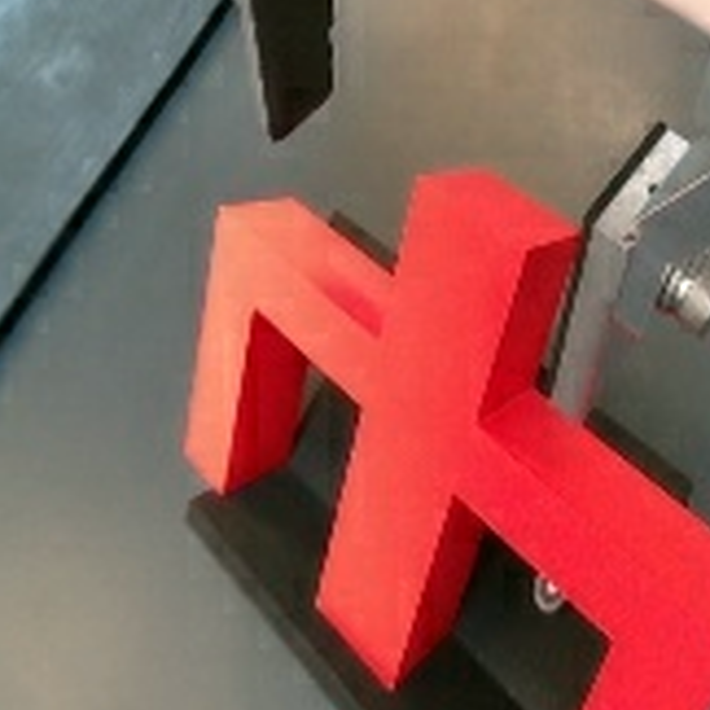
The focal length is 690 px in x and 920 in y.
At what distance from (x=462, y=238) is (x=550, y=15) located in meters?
0.16

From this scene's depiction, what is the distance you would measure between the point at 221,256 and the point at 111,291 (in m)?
0.12

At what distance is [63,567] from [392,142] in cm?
18.3

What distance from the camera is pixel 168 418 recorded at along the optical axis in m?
0.28

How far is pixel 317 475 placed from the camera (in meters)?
0.24

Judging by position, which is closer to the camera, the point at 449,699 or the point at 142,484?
the point at 449,699

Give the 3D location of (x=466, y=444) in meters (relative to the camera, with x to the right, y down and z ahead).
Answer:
(0.026, 0.016, 0.158)

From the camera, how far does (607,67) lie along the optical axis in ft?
0.85

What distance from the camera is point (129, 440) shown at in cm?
28.1

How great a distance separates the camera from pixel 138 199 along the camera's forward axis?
32.1 centimetres

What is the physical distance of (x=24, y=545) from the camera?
0.926 ft

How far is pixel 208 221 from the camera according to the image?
303 millimetres

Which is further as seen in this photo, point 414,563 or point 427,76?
point 427,76

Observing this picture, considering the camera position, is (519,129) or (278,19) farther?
(519,129)

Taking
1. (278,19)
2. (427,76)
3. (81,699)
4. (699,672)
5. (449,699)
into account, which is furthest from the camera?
(427,76)

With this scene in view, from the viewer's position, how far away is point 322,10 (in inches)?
6.82

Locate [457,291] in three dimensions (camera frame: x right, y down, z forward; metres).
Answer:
(0.023, -0.011, 0.153)

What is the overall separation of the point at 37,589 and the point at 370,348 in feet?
0.58

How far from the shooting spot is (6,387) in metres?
0.31

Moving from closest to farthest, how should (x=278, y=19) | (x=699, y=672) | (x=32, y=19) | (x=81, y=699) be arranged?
(x=699, y=672) → (x=278, y=19) → (x=81, y=699) → (x=32, y=19)

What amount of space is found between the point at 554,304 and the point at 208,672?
0.504 ft

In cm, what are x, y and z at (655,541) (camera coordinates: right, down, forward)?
(6.4, 3.0, 14.3)

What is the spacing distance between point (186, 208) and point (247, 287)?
124 millimetres
